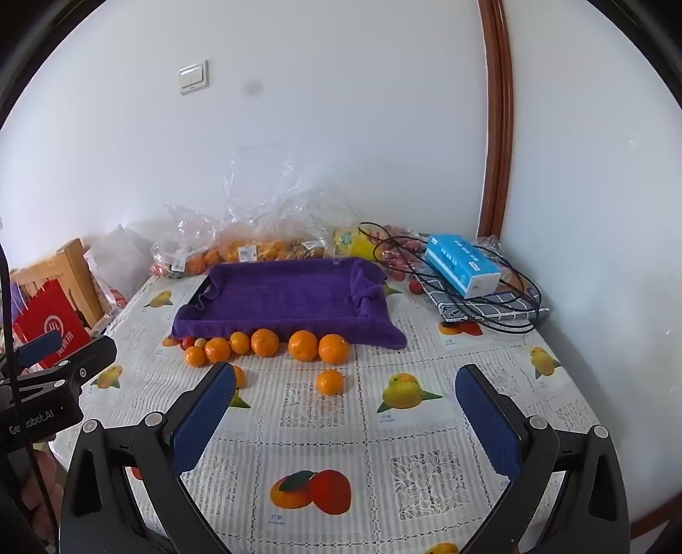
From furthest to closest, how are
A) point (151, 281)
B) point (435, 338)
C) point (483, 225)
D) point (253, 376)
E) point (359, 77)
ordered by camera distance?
point (483, 225) → point (151, 281) → point (359, 77) → point (435, 338) → point (253, 376)

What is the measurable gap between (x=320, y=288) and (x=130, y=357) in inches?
15.75

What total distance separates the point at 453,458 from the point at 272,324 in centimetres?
30.6

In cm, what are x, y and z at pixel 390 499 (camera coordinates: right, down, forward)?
(4.4, 20.9, 19.8)

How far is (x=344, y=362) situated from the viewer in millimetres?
363

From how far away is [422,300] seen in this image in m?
0.483

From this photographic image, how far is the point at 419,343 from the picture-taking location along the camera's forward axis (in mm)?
388

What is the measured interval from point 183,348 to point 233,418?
0.179 m

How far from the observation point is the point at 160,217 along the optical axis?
63.9 centimetres

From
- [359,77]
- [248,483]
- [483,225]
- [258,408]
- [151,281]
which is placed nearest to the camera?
[248,483]

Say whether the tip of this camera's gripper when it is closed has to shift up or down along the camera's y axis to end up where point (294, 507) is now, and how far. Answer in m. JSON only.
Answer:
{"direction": "down", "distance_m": 0.179}

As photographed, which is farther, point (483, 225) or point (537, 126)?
point (483, 225)

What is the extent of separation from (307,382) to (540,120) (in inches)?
27.94

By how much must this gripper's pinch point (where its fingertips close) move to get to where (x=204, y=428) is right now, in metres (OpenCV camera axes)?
(-0.050, 0.011, -0.058)

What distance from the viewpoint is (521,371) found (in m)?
0.317

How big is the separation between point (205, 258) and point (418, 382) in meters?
0.573

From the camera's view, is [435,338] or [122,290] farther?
[122,290]

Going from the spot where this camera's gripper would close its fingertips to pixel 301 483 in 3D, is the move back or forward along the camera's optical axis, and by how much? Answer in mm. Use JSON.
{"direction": "forward", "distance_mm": 85}

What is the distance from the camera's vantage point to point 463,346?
0.374m

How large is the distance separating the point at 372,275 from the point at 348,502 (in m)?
0.404

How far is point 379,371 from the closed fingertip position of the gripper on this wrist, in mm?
235

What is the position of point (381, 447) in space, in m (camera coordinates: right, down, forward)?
(0.039, 0.172, 0.249)

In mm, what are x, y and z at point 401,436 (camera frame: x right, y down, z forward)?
(62, 165, 260)

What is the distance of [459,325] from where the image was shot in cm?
41.2

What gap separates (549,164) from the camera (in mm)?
396

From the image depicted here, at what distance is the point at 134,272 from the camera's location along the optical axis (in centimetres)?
58.7

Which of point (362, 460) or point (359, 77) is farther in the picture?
point (359, 77)
